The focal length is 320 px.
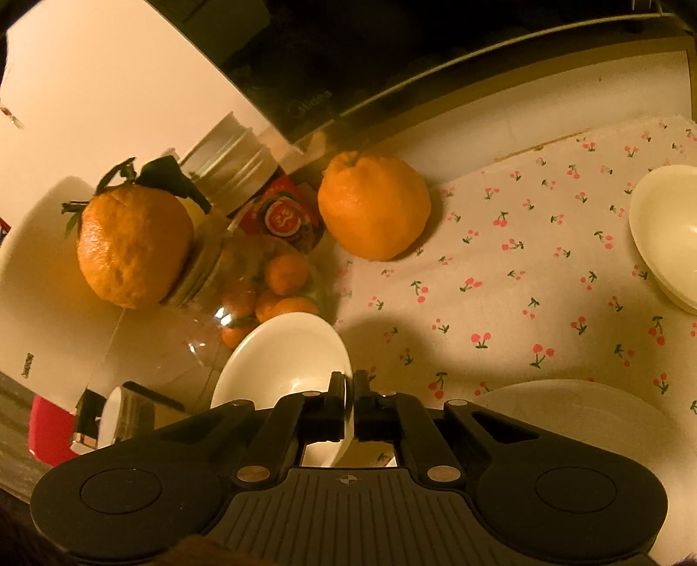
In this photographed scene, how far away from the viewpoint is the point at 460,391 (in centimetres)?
19.3

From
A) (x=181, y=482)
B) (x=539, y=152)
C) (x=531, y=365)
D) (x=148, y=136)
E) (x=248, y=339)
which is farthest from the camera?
(x=148, y=136)

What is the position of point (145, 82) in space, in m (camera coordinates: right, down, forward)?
(-0.253, -0.272, 0.275)

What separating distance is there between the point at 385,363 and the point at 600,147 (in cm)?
27.8

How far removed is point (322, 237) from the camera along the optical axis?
34.6 cm

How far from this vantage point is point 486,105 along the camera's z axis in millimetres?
243

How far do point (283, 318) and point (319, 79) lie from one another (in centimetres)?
17.9

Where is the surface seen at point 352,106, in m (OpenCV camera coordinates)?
(0.002, -0.153, 0.223)

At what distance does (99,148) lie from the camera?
0.359m

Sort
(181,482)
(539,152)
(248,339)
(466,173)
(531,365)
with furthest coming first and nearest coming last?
(466,173) > (539,152) > (248,339) > (531,365) > (181,482)

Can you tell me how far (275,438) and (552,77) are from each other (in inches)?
13.32

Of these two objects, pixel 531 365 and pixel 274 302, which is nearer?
pixel 531 365

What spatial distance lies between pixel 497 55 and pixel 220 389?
34.7 cm

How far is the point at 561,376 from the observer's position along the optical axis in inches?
6.18

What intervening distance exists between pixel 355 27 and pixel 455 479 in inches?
9.92

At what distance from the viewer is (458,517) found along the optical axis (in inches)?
1.73

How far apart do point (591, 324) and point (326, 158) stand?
0.942 ft

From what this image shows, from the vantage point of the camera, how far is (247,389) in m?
0.196

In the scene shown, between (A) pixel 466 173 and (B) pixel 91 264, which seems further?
(A) pixel 466 173

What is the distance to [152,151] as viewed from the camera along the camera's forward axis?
1.170 ft

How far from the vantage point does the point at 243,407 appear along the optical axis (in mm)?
87

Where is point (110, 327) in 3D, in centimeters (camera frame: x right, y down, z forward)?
(-21.7, 2.3, 23.7)
